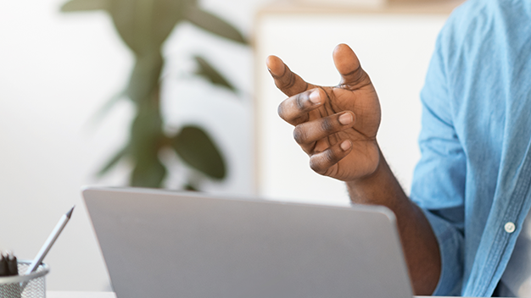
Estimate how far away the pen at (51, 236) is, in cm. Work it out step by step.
Edges: (74, 205), (29, 273)
Physical span across the line of sight ≈ 9.0 cm
Span in the image = sqrt((74 - 29)^2 + (273 - 205)^2) = 82 px
Focal length ≈ 2400 px
Depth = focal length * physical span / span in the image = 2400 * 9.0 / 82 = 263.4 cm
